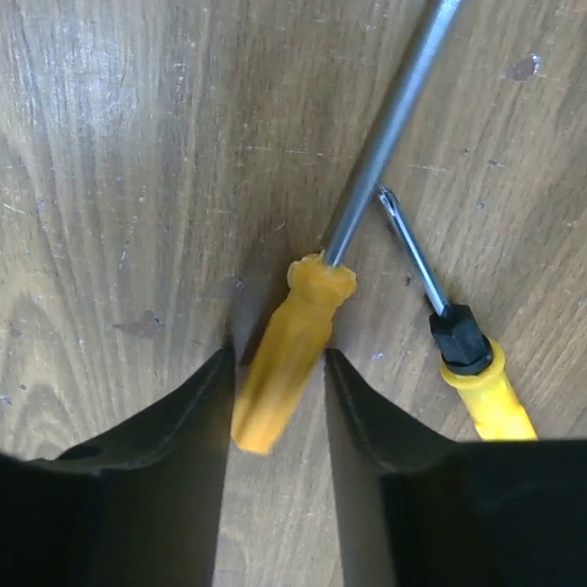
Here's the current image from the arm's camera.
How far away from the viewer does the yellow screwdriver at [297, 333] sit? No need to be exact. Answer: 13 centimetres
